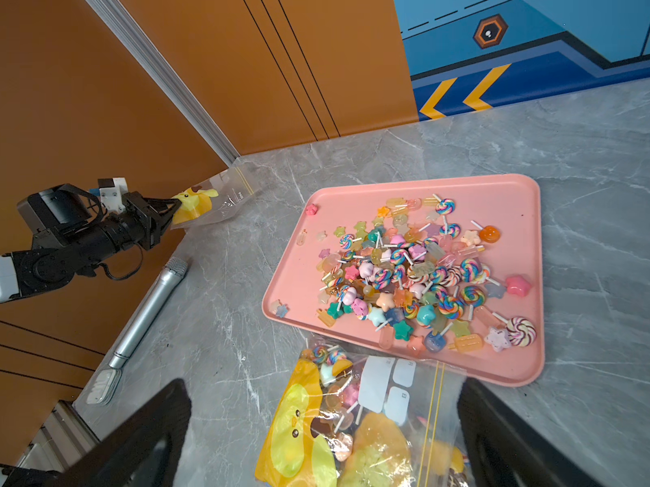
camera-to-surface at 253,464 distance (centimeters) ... 34.8
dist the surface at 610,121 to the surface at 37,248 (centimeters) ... 81.8
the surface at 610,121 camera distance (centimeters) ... 38.2
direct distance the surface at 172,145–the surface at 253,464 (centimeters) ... 75.3
